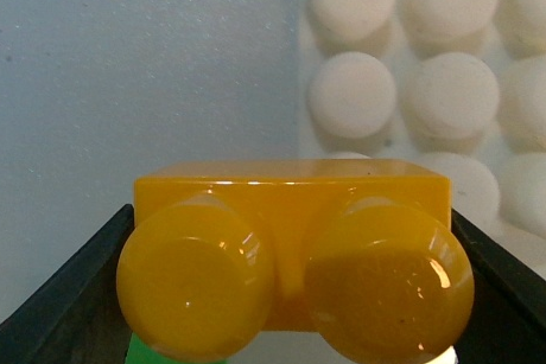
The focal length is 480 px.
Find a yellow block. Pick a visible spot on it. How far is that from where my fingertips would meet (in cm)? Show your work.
Where the fingertips would meet: at (283, 222), depth ≈ 10.2 cm
Yellow block: at (340, 249), depth ≈ 7.3 cm
Ahead = object depth − fingertip depth = 7.3 − 10.2 = -2.9 cm
Right of the fingertips ≈ 0.6 cm
Down from the fingertips ≈ -0.2 cm
Straight-line distance = √(ahead² + right² + down²) = √((-2.9)² + 0.6² + (-0.2)²) = 3.0 cm
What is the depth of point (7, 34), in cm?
17.5
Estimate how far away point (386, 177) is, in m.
0.086
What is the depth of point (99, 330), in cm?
7.5
